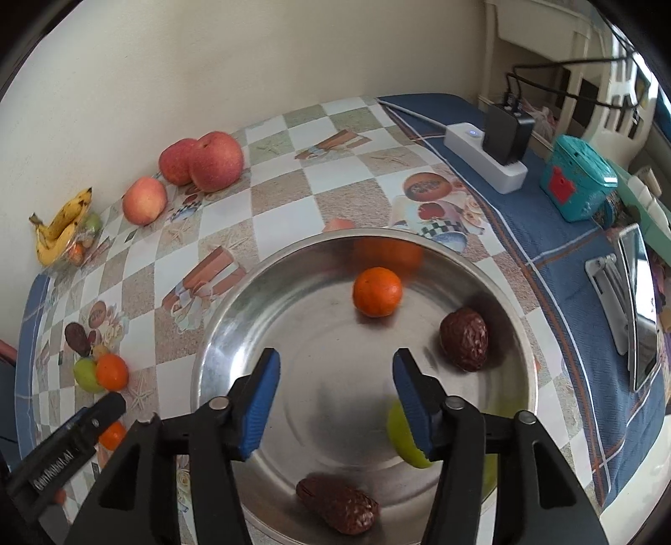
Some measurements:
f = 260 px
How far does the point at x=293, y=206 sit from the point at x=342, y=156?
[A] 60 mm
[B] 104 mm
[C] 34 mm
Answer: B
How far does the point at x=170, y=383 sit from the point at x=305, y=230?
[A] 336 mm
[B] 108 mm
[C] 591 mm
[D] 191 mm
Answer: D
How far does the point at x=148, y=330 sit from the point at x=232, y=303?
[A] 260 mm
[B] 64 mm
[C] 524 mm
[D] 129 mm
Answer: D
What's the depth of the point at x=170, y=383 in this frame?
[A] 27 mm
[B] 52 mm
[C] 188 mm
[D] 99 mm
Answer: C
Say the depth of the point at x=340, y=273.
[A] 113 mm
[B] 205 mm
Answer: B
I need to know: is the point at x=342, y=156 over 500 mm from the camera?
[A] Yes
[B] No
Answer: B
